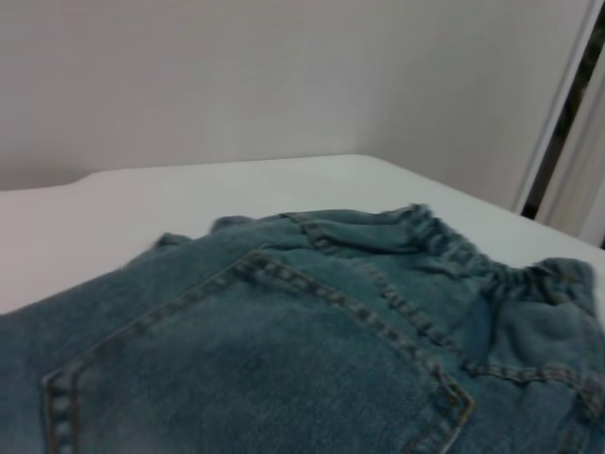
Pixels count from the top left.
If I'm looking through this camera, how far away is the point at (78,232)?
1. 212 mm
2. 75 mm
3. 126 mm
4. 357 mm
4. 357 mm
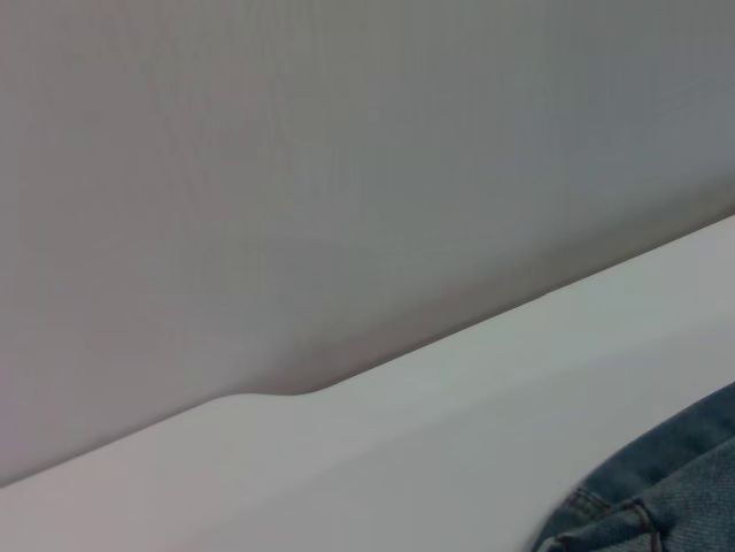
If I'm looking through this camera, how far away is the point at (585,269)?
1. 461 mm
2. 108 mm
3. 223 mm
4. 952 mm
1. 461 mm
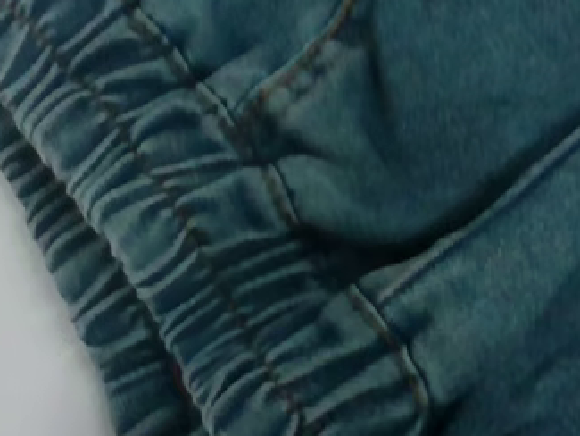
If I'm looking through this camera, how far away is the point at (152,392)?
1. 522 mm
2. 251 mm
2. 251 mm
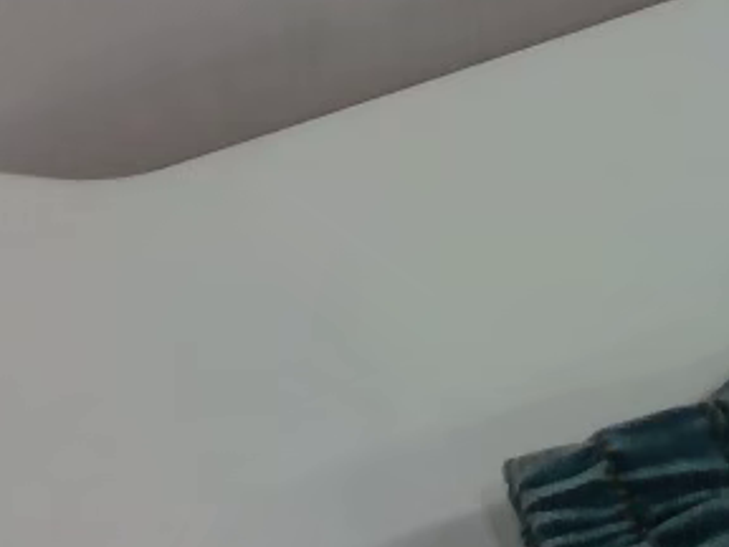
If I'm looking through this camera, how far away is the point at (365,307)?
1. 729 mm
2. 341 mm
2. 341 mm
